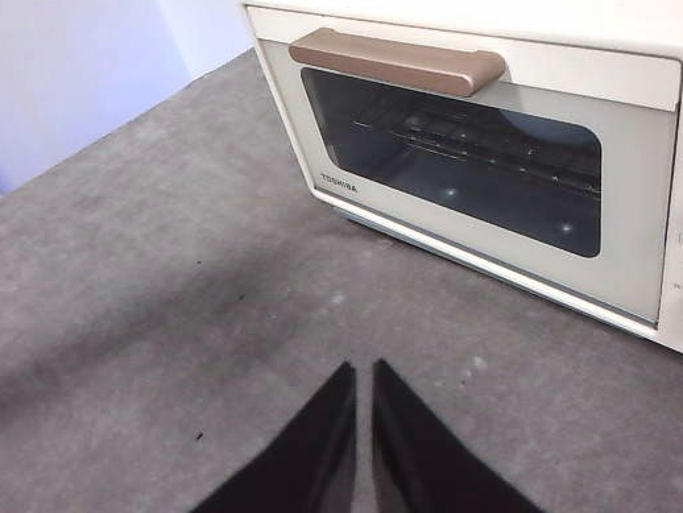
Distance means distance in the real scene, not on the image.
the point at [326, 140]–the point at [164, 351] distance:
204 millimeters
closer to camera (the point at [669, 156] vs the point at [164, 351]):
the point at [669, 156]
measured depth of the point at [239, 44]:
892 millimeters
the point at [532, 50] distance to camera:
264 millimeters
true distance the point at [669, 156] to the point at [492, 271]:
165 millimeters
